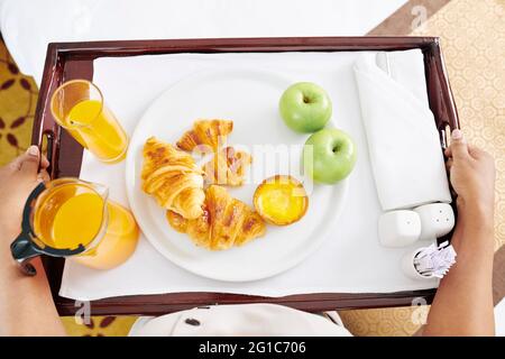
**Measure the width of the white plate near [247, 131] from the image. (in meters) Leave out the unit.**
0.281

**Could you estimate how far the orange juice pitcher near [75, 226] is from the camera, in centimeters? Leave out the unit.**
73.3

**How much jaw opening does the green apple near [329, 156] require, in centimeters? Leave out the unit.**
7.0

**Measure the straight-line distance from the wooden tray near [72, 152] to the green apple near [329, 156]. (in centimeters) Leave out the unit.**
33.4

